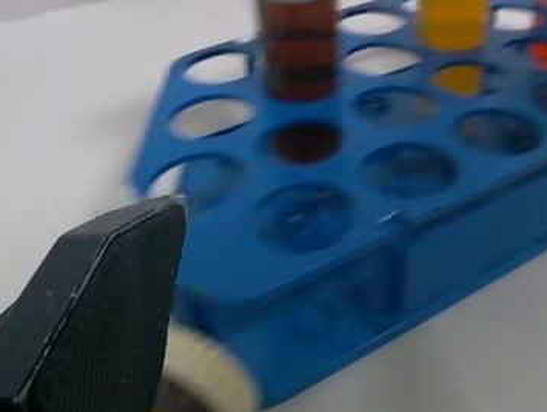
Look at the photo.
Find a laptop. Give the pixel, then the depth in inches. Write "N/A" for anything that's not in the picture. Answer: N/A
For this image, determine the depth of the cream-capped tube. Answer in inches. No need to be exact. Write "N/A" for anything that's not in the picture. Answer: 5 in
